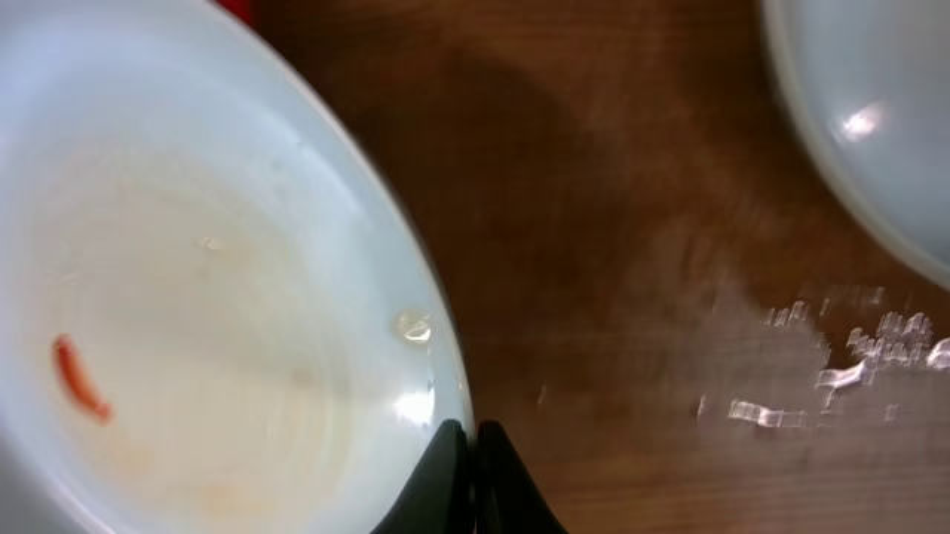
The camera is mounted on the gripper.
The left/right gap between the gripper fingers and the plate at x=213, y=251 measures 6.8 cm to the left.
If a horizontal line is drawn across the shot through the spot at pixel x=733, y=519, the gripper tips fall above it.
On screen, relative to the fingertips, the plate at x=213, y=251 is higher.
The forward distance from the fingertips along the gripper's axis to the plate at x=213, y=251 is 4.4 cm.
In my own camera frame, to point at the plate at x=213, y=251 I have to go up.
